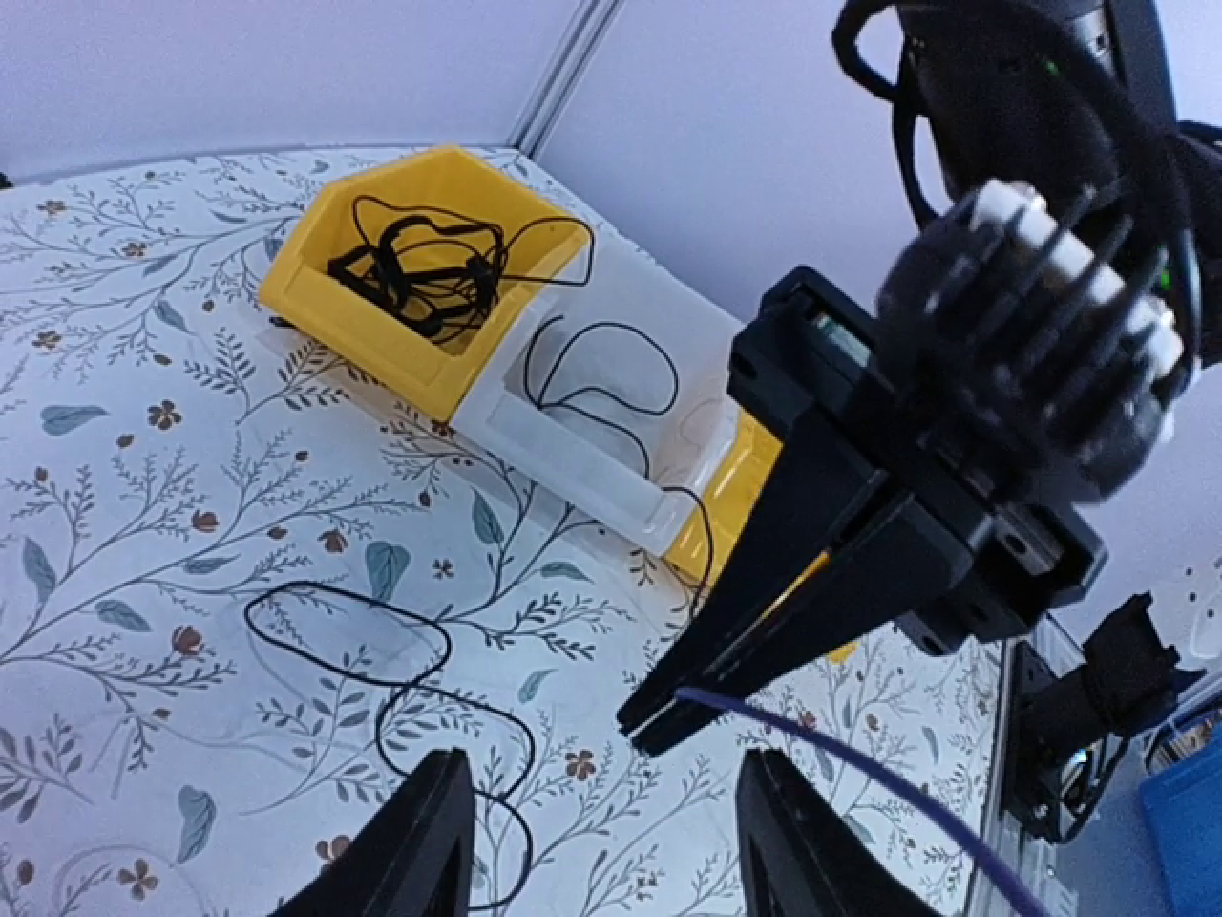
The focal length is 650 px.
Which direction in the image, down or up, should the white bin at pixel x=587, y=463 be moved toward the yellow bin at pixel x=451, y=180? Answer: Up
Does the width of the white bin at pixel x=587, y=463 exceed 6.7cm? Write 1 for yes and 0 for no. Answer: 1
